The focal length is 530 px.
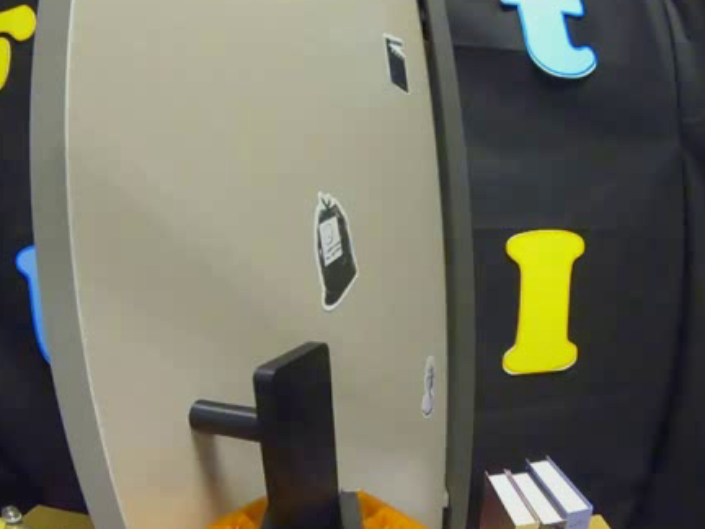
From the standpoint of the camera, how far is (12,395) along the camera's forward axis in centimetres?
83.0

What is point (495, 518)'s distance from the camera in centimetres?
57.3

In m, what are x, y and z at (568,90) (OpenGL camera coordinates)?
(0.393, 0.358, -0.865)

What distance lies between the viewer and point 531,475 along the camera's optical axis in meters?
0.599

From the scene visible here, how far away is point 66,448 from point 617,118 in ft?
4.076

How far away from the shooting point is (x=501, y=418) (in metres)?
0.905

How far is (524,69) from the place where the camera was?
0.859 metres

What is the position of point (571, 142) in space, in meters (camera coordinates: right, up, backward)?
(0.390, 0.246, -0.871)

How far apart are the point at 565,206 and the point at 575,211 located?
0.021 m

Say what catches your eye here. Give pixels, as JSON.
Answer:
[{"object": "black door handle", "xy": [299, 480]}, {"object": "shoe cabinet door", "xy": [222, 154]}]

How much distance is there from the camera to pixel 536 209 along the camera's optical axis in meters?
0.876

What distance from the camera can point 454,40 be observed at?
0.848 meters

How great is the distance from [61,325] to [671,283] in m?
1.031

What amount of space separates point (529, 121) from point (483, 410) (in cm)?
58.5

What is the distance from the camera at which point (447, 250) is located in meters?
0.401
